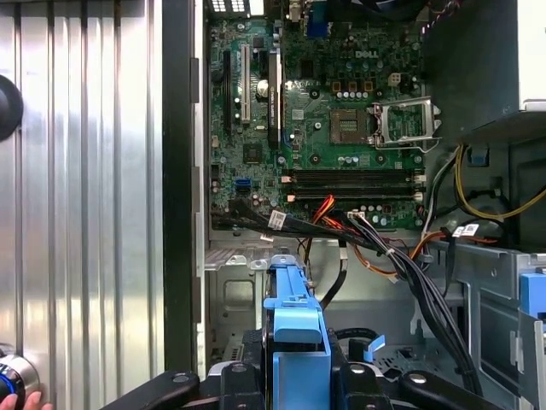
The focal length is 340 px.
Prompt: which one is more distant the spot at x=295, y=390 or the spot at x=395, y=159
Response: the spot at x=395, y=159

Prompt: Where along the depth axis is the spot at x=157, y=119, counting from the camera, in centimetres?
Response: approximately 40.2 cm

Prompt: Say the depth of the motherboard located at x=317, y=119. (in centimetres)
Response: approximately 38.7 cm

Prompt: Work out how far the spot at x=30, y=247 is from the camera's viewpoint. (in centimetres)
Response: approximately 40.0 cm

